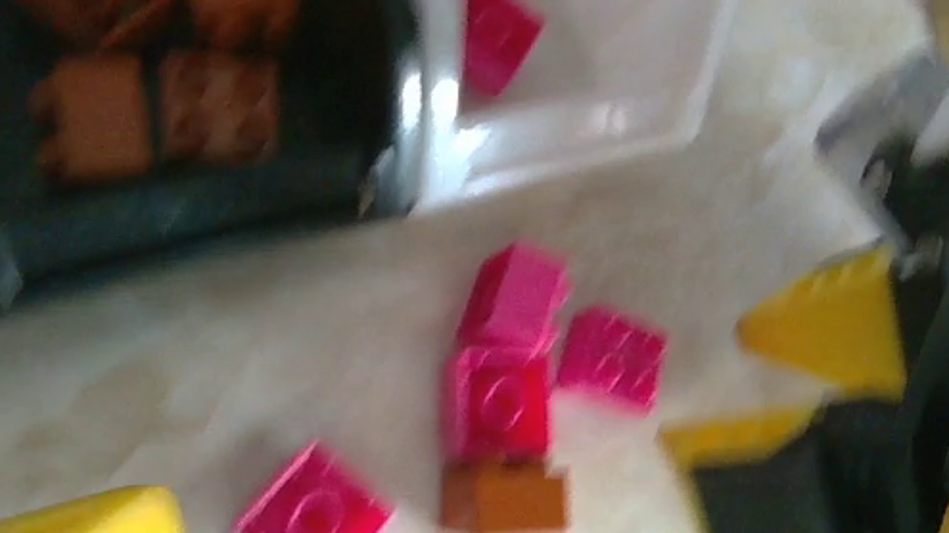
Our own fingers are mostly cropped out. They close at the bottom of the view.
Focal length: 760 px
**Looking at the image, how far left or right of the fingertips is the pink plate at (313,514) (millimeters)?**
left 68 millimetres

**Distance from the jaw tips to the pink plate along the approach axis (millimeters)?**
about 85 millimetres

